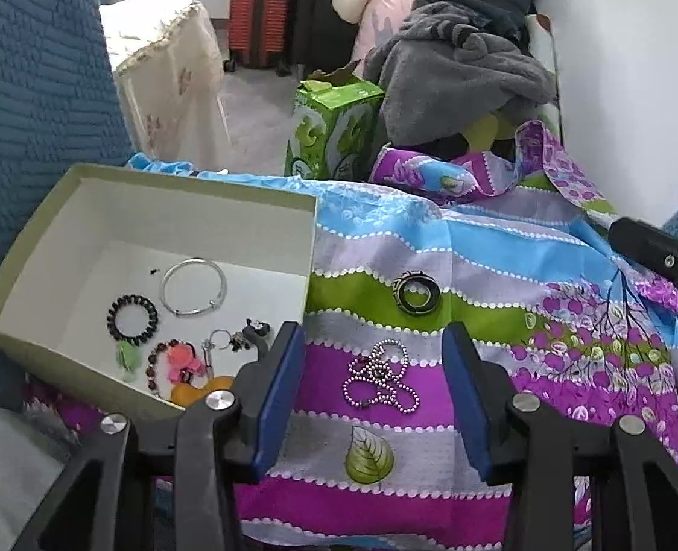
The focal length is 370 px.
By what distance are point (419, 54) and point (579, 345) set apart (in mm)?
592

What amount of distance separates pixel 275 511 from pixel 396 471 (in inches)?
3.86

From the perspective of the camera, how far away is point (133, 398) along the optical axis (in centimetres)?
18.7

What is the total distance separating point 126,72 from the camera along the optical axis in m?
0.377

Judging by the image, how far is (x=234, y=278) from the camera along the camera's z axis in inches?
13.78

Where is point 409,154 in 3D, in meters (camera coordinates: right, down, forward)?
(0.130, -0.224, 0.654)

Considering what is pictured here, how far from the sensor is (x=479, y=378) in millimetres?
89

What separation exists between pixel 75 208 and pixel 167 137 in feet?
1.091

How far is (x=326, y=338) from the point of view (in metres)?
0.318

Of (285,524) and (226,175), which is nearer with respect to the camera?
(285,524)

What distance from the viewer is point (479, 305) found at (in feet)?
1.201

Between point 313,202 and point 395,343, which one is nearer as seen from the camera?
point 313,202

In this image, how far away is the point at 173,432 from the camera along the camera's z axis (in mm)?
77

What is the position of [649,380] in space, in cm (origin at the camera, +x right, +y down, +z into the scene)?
(37.3, 14.4, 32.3)

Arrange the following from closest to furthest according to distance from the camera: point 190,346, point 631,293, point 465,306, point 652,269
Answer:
point 652,269 → point 190,346 → point 465,306 → point 631,293

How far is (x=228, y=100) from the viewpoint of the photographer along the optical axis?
50.26 inches

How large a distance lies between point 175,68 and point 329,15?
860mm

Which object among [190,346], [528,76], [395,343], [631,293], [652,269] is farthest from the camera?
[528,76]

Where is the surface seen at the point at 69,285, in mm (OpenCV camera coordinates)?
(-263, 17, 290)

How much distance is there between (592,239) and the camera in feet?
1.582

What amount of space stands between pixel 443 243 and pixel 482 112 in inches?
13.12

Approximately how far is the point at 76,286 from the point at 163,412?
0.206 metres
